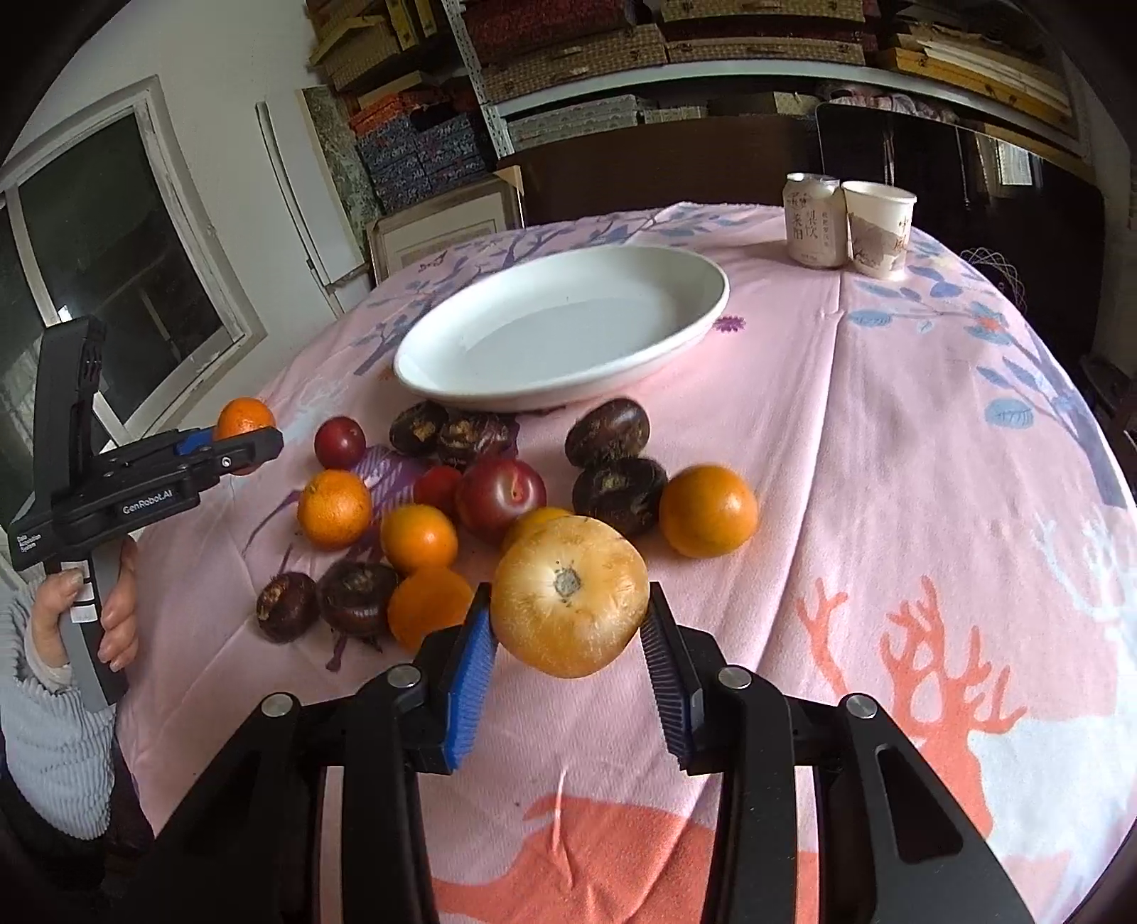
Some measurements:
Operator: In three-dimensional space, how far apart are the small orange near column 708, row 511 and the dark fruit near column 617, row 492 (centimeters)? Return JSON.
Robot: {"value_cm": 4}
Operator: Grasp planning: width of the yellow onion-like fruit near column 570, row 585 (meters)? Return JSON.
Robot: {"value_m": 0.04}
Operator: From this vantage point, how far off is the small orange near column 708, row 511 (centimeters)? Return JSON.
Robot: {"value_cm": 15}
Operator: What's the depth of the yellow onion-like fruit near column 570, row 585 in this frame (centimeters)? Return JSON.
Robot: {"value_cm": 10}
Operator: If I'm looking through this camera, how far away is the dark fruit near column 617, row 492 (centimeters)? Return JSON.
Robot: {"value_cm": 18}
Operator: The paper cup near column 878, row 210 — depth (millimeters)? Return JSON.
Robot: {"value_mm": 247}
